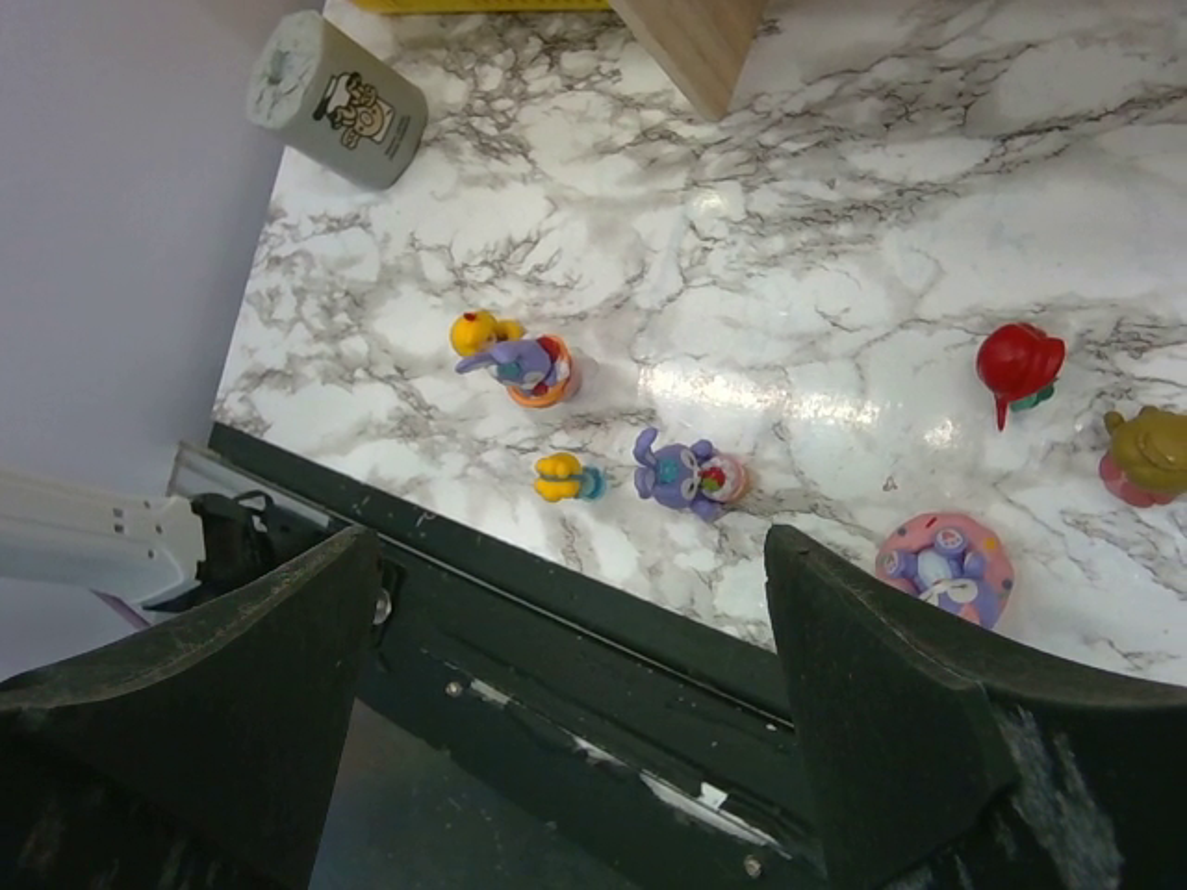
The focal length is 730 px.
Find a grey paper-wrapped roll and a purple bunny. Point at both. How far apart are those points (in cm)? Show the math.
Grey paper-wrapped roll: at (323, 93), depth ≈ 57.0 cm
Purple bunny: at (664, 477), depth ≈ 40.2 cm
Gap across the image ≈ 39.0 cm
Depth gap = 57.0 - 40.2 = 16.8 cm
Distance = sqrt(gap across the image^2 + depth gap^2) = sqrt(39.0^2 + 16.8^2) = 42.5 cm
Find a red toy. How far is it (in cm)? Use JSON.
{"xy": [1021, 360], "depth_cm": 32.1}
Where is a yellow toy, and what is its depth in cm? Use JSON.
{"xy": [475, 332], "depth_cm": 50.5}
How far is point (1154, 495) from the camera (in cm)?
31.9
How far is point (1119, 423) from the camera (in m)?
0.314
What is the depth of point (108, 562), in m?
0.444
